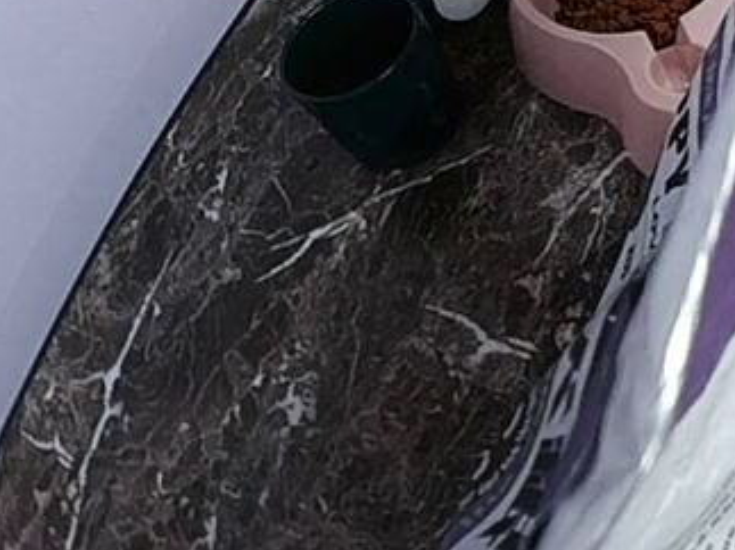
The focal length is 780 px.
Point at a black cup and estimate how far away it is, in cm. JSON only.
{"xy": [358, 48], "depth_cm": 45.6}
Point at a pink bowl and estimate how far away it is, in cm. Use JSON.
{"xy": [615, 78], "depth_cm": 38.6}
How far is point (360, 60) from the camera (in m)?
0.462
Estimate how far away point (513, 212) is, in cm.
43.2
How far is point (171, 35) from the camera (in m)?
0.588
